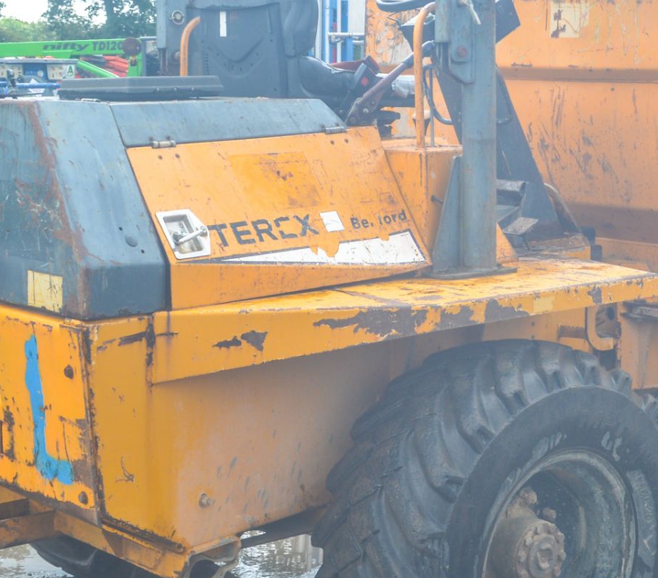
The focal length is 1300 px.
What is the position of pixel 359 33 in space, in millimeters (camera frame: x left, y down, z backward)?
(-419, -3585, -18095)

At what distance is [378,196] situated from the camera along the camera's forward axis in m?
3.41

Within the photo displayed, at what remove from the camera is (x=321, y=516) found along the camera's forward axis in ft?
11.4

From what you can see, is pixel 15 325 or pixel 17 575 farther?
pixel 17 575

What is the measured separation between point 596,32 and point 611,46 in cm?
9

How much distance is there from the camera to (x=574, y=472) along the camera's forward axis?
3598mm

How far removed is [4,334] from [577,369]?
1.49m

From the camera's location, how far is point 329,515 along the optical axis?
3.31m

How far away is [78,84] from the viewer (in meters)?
3.37

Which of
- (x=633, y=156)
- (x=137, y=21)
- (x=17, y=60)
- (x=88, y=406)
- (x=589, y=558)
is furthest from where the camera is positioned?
(x=137, y=21)

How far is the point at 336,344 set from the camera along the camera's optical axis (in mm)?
3038

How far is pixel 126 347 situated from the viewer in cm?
286

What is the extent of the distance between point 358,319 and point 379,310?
6 cm

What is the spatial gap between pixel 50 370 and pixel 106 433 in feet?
0.63

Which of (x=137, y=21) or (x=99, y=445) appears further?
(x=137, y=21)

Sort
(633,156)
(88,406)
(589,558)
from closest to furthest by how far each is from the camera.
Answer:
(88,406), (589,558), (633,156)

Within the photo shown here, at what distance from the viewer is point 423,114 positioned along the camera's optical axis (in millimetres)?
3378

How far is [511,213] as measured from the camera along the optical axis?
4.15 m

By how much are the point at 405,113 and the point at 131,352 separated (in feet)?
4.30

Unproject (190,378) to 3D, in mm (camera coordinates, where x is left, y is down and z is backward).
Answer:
(310, 200, -3013)

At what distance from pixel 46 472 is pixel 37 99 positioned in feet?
2.75

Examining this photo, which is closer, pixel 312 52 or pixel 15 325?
pixel 15 325

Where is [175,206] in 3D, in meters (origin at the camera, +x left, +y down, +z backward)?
(0.34, -0.19, -2.98)
